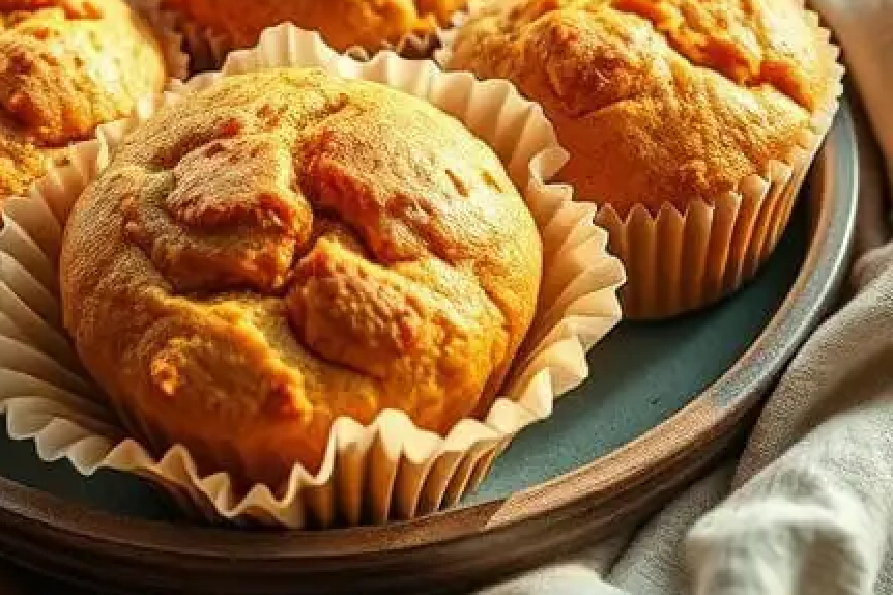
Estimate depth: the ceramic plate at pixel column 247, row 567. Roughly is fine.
60 cm.
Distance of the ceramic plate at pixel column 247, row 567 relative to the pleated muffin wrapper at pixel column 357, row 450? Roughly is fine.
3 cm.
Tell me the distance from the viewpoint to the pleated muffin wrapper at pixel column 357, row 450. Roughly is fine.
59 cm.
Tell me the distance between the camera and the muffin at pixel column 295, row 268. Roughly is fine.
61 cm.
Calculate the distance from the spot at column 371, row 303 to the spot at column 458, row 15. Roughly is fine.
11 cm.
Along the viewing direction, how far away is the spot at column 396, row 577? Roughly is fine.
61 cm.
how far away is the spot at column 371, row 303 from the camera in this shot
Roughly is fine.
60 cm.
